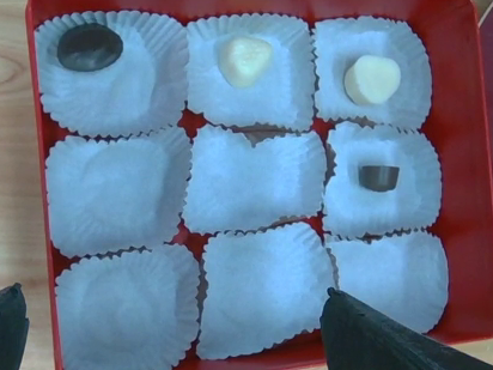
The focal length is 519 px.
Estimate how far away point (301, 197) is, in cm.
30.8
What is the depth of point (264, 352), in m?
0.300
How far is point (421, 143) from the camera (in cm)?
32.8
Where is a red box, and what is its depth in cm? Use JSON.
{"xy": [473, 162], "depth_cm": 30.5}
